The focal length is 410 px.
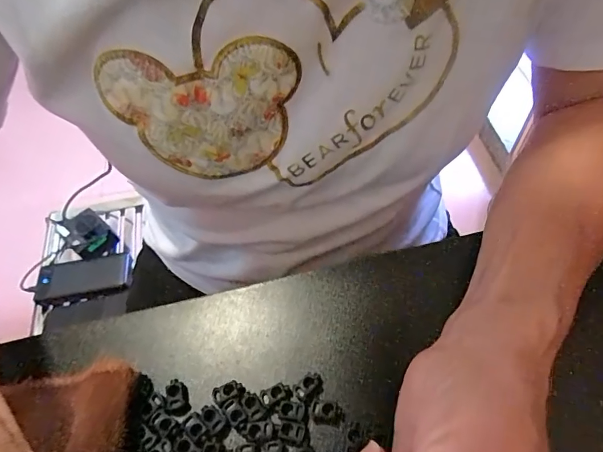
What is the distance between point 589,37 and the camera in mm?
222

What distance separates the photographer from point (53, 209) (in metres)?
0.885

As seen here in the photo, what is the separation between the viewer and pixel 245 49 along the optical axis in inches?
7.92

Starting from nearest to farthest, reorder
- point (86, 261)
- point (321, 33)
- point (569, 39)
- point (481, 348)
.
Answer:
1. point (481, 348)
2. point (321, 33)
3. point (569, 39)
4. point (86, 261)

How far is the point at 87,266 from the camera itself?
0.766 m

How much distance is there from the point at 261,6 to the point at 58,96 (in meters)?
0.111

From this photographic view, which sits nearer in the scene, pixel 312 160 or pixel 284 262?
pixel 312 160

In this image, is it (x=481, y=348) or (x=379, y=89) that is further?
(x=379, y=89)

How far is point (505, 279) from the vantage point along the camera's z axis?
7.16 inches

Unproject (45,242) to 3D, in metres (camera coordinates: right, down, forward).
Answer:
(-0.506, 0.032, 0.862)

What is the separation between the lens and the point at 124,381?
0.214 metres

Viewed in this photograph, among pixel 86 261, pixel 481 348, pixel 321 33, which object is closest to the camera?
pixel 481 348

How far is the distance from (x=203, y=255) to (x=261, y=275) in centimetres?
6.0

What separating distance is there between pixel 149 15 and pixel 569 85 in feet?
0.858

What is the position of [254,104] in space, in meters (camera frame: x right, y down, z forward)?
(-0.024, -0.064, 0.218)

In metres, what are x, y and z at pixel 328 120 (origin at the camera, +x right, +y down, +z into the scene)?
(0.016, -0.060, 0.229)

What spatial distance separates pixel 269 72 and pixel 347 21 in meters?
0.047

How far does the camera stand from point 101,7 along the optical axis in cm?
18.4

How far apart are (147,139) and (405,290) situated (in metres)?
0.198

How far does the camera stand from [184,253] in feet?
1.280

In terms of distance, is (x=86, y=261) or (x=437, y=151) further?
(x=86, y=261)

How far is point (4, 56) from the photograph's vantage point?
0.235m

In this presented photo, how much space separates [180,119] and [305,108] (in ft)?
0.219
